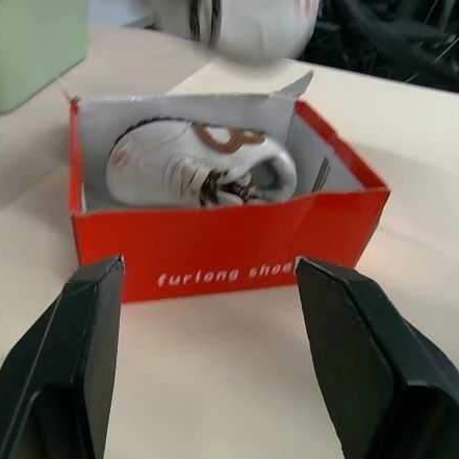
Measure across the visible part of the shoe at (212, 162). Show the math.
Actual size ≈ 14.4 cm
Opposite edges: (108, 162), (294, 162)
Apparent size = 294 - 108 = 186 px
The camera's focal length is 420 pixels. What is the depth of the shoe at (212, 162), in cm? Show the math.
Distance = focal length × actual size / apparent size = 420 × 14.4 / 186 = 32.5 cm
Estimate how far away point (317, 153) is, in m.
0.317
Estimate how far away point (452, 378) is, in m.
0.062
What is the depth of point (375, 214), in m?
0.254
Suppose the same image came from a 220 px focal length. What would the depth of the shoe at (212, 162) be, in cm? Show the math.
Distance = focal length × actual size / apparent size = 220 × 14.4 / 186 = 17.0 cm
